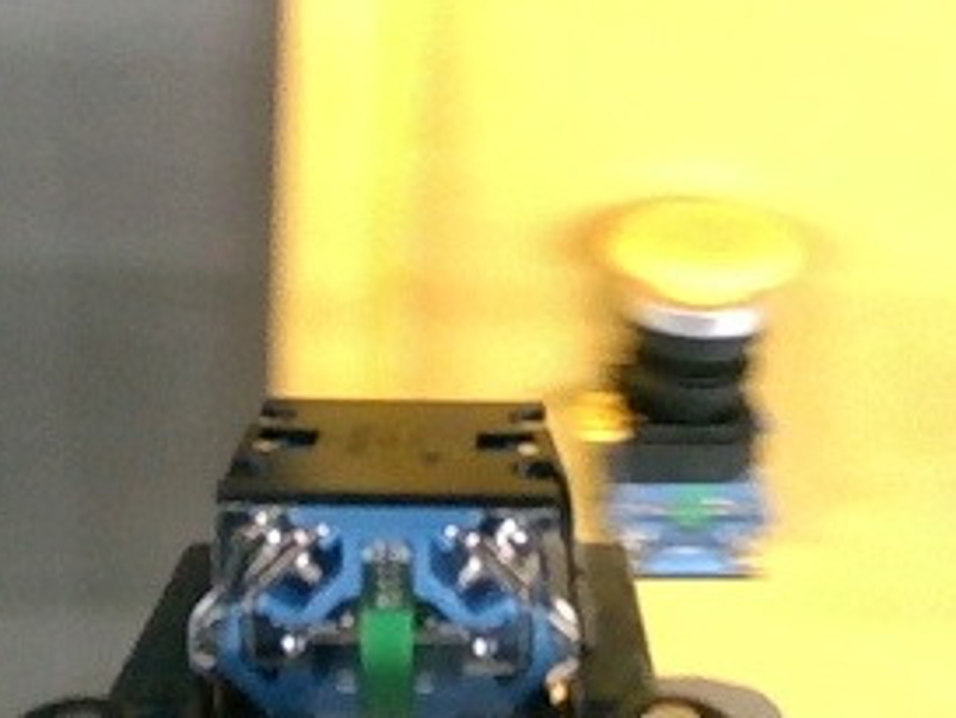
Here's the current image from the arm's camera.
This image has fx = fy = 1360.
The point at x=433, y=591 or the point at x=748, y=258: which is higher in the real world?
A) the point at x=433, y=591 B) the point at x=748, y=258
A)
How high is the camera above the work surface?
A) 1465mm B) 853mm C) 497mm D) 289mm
D)
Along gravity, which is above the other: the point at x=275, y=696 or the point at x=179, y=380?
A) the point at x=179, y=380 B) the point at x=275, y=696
B)
